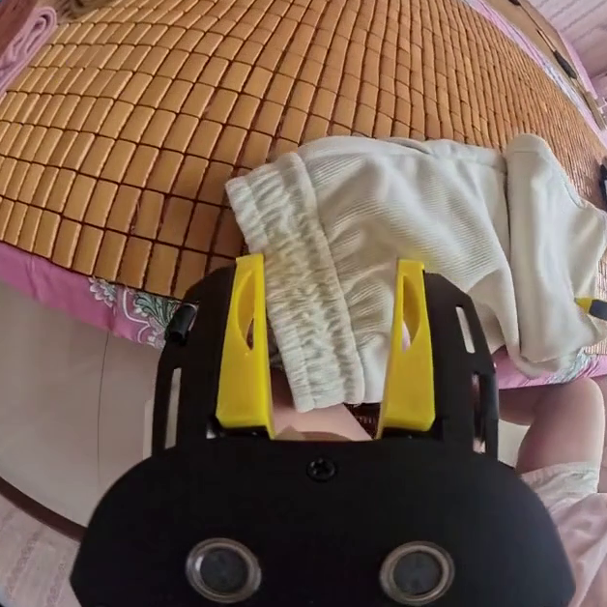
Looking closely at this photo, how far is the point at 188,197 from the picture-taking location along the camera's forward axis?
0.214 metres

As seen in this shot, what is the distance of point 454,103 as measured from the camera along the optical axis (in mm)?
297

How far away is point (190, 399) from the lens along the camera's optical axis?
7.1 centimetres

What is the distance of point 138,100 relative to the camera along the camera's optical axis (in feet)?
0.647

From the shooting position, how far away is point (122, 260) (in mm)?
203

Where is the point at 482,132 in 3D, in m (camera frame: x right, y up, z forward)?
(0.285, 0.262, 0.312)

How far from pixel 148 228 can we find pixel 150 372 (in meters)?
0.638

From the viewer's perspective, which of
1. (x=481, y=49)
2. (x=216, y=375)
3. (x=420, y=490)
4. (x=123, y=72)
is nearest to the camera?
(x=420, y=490)

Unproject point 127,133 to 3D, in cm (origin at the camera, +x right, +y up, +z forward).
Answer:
(-17.5, 15.0, 19.6)

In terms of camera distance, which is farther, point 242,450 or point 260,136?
point 260,136

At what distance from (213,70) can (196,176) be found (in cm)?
13.3

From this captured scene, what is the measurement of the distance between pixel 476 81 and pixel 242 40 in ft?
1.404

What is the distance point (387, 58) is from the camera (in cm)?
26.7

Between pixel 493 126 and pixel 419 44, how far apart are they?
194 mm

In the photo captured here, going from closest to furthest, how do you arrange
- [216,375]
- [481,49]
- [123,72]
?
[216,375]
[123,72]
[481,49]

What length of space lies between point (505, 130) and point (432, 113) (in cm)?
20.2

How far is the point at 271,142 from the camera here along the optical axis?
0.230 meters

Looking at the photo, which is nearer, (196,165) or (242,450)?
(242,450)

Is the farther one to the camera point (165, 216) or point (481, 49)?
point (481, 49)

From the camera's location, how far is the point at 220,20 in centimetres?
20.8

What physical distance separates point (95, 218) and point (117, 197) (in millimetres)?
28

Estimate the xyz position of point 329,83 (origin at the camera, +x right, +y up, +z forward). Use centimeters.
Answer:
(2.4, 25.0, 24.4)

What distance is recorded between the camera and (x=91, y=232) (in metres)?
0.193
